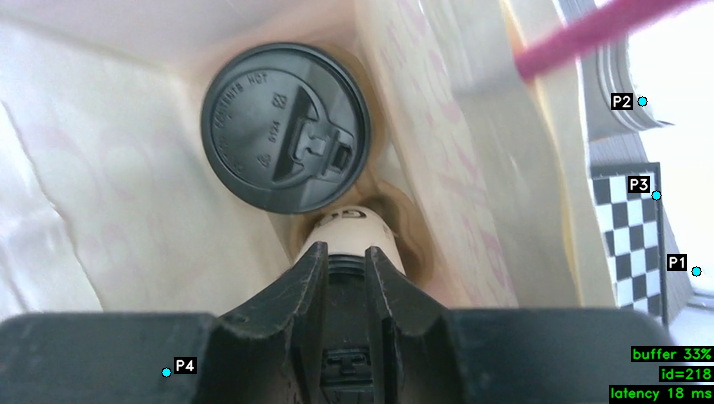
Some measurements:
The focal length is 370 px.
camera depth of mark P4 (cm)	3.1
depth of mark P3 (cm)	53.3
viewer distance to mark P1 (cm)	61.3
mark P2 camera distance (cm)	28.5
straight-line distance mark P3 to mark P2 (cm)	33.9
